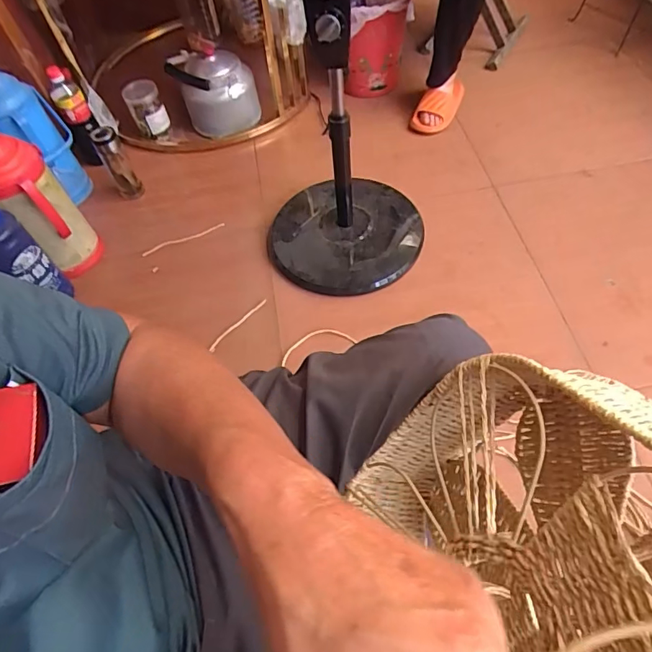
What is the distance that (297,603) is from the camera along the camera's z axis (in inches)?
7.08

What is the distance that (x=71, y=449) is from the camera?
28.0cm

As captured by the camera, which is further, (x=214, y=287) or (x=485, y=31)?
(x=485, y=31)

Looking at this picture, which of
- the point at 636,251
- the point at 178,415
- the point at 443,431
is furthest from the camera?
the point at 636,251

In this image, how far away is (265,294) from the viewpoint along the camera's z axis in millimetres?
1108

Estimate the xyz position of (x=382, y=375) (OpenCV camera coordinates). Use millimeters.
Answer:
(51, 45, 435)

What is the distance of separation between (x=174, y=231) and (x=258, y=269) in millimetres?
258

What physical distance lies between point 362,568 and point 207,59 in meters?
1.338

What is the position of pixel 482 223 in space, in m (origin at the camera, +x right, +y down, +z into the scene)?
(0.377, -0.246, 1.156)

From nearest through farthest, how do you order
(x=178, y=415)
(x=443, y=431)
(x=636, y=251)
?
(x=178, y=415), (x=443, y=431), (x=636, y=251)

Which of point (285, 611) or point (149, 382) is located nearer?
point (285, 611)

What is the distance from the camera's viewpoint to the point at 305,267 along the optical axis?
1234 millimetres

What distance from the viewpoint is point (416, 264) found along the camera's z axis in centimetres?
115.9

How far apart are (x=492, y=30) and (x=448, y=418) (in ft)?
5.347

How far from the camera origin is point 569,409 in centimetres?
42.7

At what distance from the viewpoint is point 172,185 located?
1.288 metres

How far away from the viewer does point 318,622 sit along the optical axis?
17.4 centimetres

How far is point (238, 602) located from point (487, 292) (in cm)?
89.8

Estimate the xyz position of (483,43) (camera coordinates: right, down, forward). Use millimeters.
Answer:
(494, -888, 1511)

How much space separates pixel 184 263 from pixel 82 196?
357 mm

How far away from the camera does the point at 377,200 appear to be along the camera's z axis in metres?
1.160

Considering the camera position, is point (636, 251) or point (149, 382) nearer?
point (149, 382)
